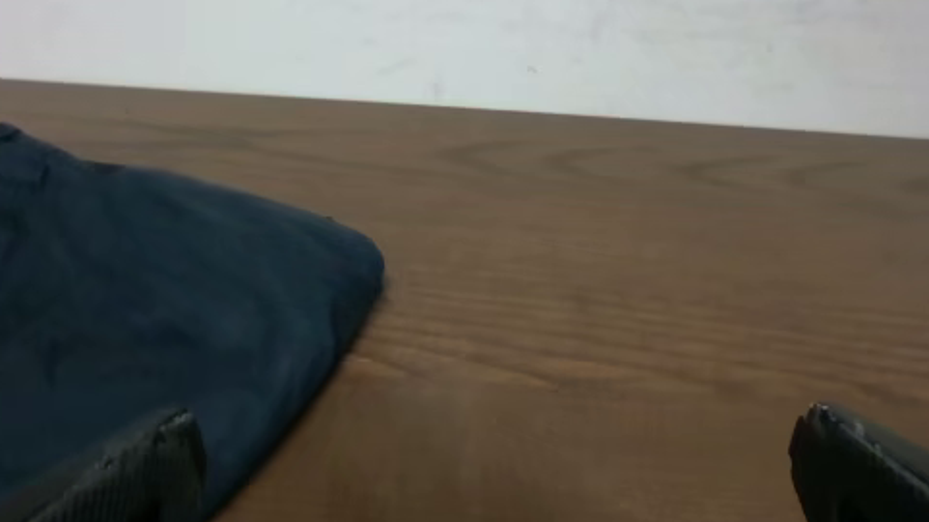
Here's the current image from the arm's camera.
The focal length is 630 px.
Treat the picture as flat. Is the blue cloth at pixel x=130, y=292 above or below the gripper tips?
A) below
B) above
B) above
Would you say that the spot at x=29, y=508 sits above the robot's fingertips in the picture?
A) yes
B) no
B) no
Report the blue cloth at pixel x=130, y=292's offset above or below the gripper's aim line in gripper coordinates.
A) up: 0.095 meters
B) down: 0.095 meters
B) down: 0.095 meters
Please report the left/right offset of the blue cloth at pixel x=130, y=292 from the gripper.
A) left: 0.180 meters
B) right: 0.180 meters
A) left: 0.180 meters
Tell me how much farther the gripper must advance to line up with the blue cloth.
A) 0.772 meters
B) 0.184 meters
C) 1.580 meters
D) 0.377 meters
B) 0.184 meters
